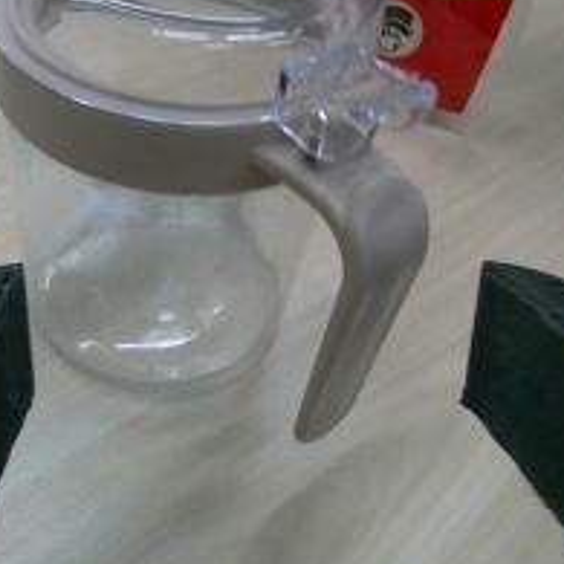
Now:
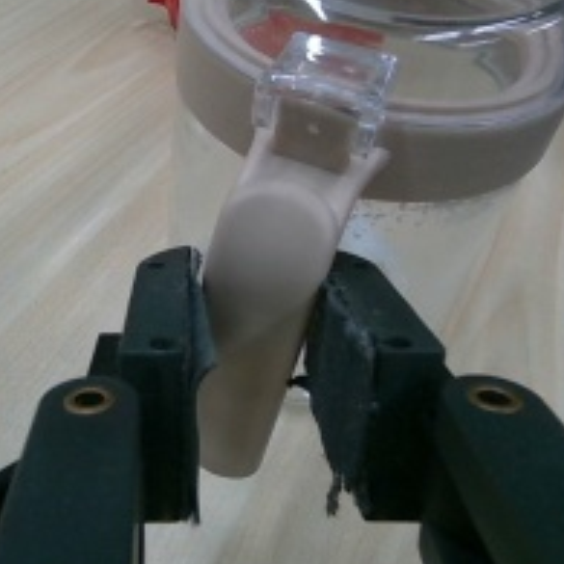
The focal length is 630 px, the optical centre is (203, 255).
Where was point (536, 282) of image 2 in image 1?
hidden
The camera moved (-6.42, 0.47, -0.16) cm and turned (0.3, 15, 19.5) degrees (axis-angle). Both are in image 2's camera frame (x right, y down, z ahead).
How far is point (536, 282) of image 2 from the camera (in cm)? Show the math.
In image 1: hidden, so can't triangulate
Estimated depth ≈ 20.7 cm
